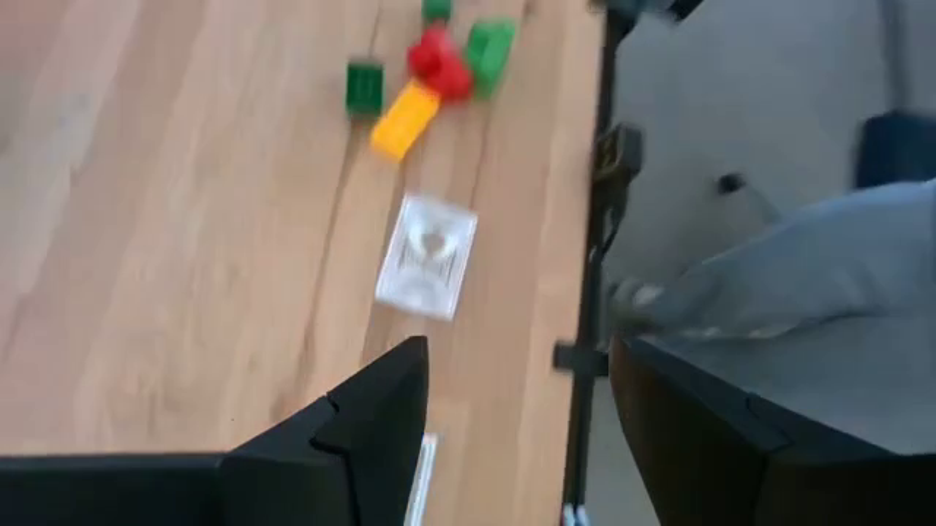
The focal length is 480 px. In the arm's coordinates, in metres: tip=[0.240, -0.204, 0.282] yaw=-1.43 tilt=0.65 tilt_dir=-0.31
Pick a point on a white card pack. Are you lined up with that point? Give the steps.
White card pack: pixel (420, 278)
Spot straight below the gripper: (373, 368)
Gap right in the image ≈ 0.032 m
Gap up in the image ≈ 0.070 m
Image right, in the arm's axes = (cos(yaw), sin(yaw)) = (cos(-1.43), sin(-1.43)) = (0.140, -0.990)
Image up, in the arm's axes = (-sin(yaw), cos(yaw)) = (0.990, 0.140)
Move = gap right × image right + gap up × image up = 0.032 × (0.140, -0.990) + 0.070 × (0.990, 0.140) = (0.074, -0.022) m
Goal = tip + move = (0.240, -0.204) + (0.074, -0.022) = (0.314, -0.226) m
Length of the move = √(0.074² + (-0.022)²) = 0.077 m
Lined up (within 0.02 m)? 0.077 ≥ 0.02, so no
